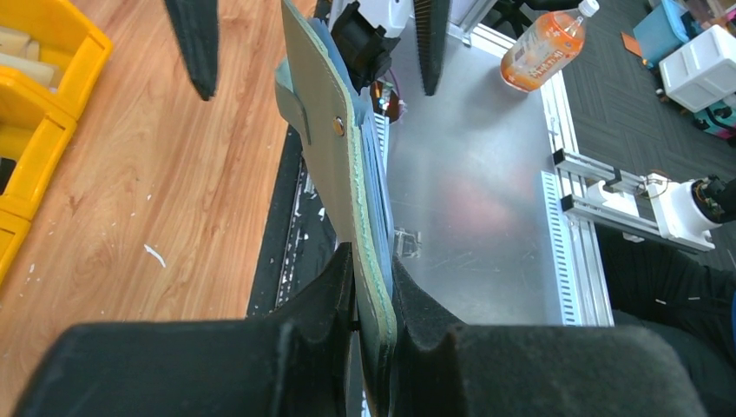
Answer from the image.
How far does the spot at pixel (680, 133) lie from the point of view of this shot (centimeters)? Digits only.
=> 312.5
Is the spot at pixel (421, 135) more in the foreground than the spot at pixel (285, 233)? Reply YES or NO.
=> NO
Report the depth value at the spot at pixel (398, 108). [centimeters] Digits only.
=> 65.4
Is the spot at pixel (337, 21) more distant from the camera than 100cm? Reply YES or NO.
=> NO
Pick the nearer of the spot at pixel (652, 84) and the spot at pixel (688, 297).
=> spot at pixel (688, 297)
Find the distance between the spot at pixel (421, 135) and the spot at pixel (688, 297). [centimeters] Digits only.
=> 71.3
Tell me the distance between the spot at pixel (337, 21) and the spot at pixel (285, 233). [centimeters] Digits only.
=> 29.4
